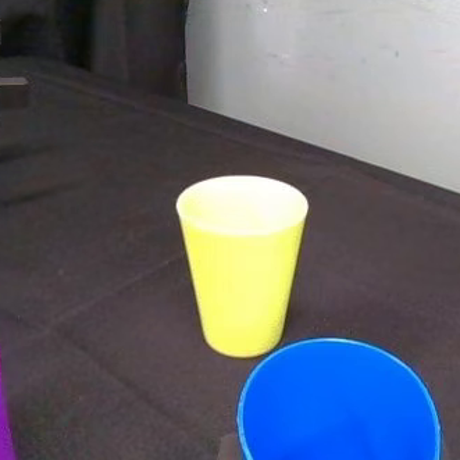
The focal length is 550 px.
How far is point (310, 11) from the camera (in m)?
0.809
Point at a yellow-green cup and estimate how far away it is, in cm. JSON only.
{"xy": [224, 253], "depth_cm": 25.0}
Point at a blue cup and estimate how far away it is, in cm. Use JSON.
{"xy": [338, 423], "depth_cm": 18.4}
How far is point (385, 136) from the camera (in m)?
0.810
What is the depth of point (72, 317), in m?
0.316
